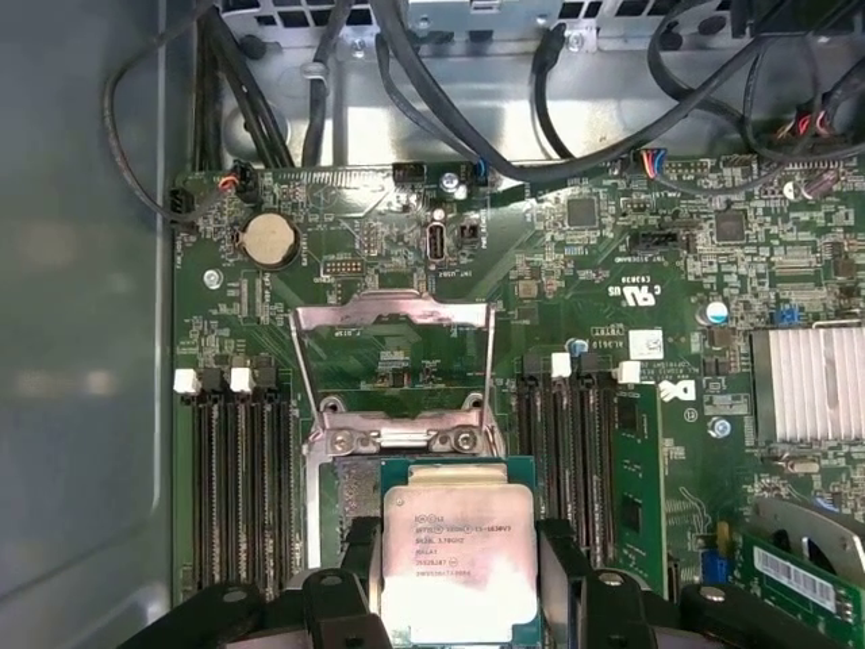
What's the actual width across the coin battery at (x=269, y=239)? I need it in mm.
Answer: 23 millimeters.
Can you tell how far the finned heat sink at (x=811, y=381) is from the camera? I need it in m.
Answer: 0.196 meters.
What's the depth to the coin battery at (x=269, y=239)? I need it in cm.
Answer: 20.6 centimeters.
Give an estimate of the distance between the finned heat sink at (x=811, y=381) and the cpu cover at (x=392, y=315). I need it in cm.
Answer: 15.8 centimeters.
